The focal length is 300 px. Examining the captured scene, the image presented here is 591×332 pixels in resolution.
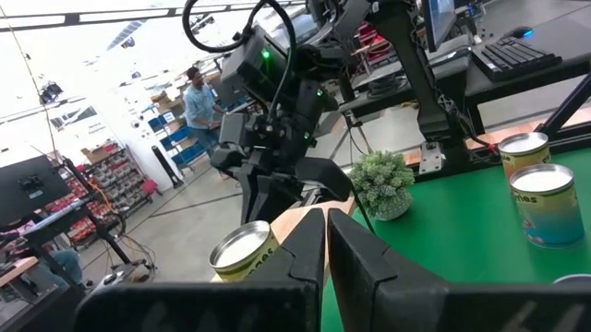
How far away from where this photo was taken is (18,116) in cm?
408.3

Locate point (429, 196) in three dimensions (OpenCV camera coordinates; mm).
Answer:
(284, 61, 644)

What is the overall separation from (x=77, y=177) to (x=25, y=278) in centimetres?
91.4

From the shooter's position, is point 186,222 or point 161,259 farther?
point 186,222

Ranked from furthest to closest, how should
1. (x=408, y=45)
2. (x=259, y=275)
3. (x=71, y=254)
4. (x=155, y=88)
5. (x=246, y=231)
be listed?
(x=155, y=88) → (x=71, y=254) → (x=408, y=45) → (x=246, y=231) → (x=259, y=275)

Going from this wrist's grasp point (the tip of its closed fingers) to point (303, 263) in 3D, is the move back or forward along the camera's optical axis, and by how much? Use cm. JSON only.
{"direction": "back", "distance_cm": 4.4}

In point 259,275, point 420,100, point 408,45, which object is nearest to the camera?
point 259,275

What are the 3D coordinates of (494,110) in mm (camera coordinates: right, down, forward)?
(1914, -572, 2889)

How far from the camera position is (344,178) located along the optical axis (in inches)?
12.36

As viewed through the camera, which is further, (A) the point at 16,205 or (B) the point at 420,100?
(A) the point at 16,205

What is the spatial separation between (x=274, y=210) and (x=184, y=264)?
9.747 ft

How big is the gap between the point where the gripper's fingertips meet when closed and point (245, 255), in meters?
0.182

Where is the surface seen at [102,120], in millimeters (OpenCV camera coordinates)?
(-3370, -834, 5095)

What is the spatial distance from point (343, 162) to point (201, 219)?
1.960 m

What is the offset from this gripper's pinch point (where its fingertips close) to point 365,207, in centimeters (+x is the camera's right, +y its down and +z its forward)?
(12.4, 5.9, 48.7)

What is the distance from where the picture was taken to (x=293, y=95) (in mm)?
359

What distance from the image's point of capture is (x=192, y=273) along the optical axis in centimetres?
270.9

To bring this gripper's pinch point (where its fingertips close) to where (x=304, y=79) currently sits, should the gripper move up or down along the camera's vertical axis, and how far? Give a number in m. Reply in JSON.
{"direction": "up", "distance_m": 0.129}

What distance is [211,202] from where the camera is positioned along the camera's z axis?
4335mm

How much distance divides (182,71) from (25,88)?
7.591ft

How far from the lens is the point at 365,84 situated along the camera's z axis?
3.818 feet

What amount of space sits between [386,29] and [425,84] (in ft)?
0.434

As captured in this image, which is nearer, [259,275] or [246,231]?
[259,275]

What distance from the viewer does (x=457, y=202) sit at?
0.588 metres

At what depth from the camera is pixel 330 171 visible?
11.65 inches

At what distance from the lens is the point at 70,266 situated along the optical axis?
295.5 centimetres

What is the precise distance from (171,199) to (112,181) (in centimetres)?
106.9
